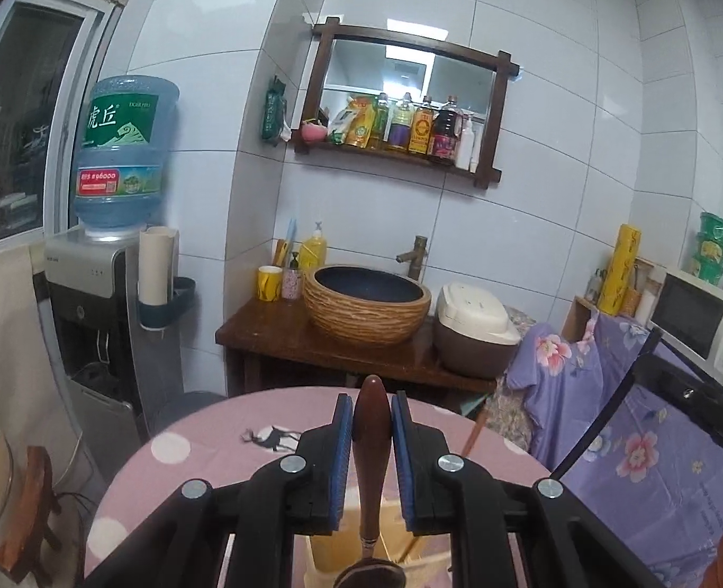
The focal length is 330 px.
[request] What depth would a depth sensor at the camera report for pixel (373, 472)? Reply in plain English.
[reply] It's 11.2 cm away.
[request] Give the pixel coordinates of a cream utensil holder. Don't guess: give "skip" if it isn't shown.
[reply] (323, 586)
[request] From this vantage point, how far off is the rice cooker? Reply in plain English. Don't guess: give "skip" if it isn't shown.
[reply] Roughly 75.5 cm from the viewpoint.
[request] At which pixel can you see the woven-look basin, and how far away, in centimeters? Don't guess: give "skip" if it isn't shown.
[reply] (365, 302), 81.2 cm
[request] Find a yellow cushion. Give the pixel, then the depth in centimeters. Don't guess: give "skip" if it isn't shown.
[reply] skip
